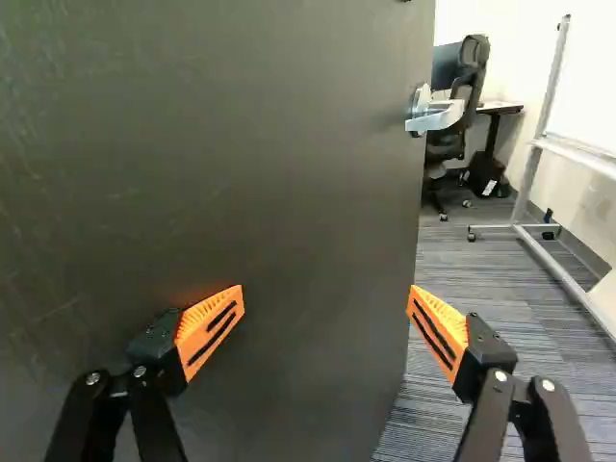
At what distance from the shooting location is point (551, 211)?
1600mm

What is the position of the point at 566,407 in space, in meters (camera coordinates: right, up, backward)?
(0.101, -0.067, -0.088)

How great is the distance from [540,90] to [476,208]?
947 millimetres

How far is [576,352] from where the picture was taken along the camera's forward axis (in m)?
0.924

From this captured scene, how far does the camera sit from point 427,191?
233.5 centimetres

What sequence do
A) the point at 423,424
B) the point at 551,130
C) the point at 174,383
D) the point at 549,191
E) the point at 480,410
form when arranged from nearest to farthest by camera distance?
the point at 480,410
the point at 174,383
the point at 423,424
the point at 551,130
the point at 549,191

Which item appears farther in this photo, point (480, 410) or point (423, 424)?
point (423, 424)

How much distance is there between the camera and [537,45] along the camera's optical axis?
1680 millimetres

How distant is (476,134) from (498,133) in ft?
0.609

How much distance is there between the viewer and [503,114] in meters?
1.984

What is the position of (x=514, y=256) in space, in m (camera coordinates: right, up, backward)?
(1.267, -0.092, -1.460)

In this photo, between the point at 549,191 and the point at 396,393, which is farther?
the point at 549,191

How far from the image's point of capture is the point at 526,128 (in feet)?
6.157

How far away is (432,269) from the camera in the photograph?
147.2 cm

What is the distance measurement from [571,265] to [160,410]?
6.472ft

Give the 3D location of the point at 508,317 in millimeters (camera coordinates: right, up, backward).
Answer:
(940, -368, -1114)

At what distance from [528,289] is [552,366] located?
46.0cm

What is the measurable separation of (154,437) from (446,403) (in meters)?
1.096

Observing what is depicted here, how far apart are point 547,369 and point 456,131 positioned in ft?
5.110

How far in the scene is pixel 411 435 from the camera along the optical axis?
79.7cm

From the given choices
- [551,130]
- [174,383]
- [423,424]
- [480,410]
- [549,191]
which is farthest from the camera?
[549,191]

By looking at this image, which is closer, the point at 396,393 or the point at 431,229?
the point at 396,393

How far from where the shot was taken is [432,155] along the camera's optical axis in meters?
1.793
